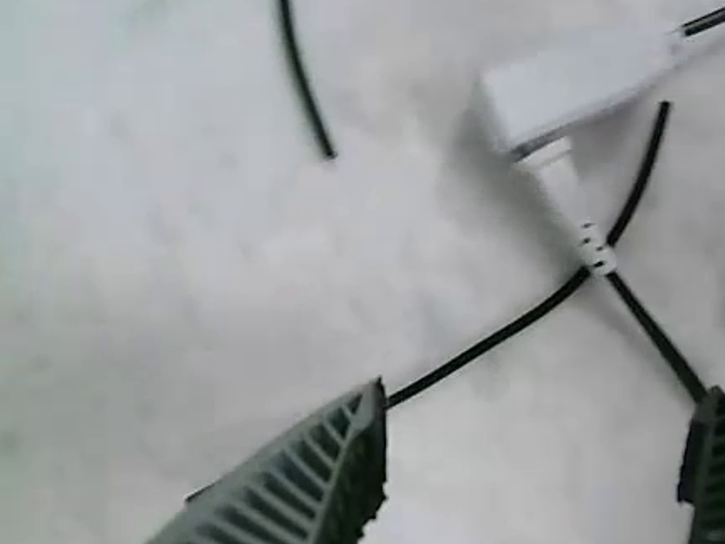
[request] Give me the range from the camera to the surface at column 168, row 130. Use cm.
[reply] 23.1
[request] Give me the range from the camera to the surface at column 427, row 17. Use cm.
[reply] 21.8
[request] Give me the range from the camera to the surface at column 430, row 272. Use cm.
[reply] 21.7
[request] Give me the range from the camera to the surface at column 247, row 437. Use cm.
[reply] 22.5
[request] Give me the range from the camera to the surface at column 356, row 356. Use cm.
[reply] 22.0
